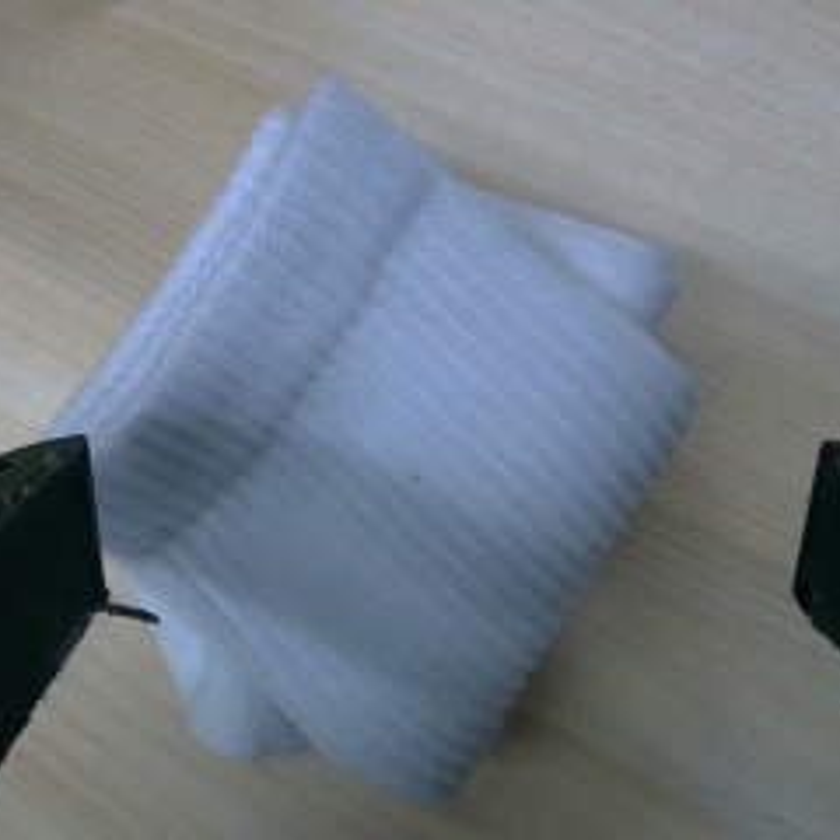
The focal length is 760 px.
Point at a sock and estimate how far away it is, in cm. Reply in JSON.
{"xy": [390, 488], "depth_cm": 10.5}
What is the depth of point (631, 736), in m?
0.128
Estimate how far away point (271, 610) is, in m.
0.110
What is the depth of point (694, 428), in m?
0.126
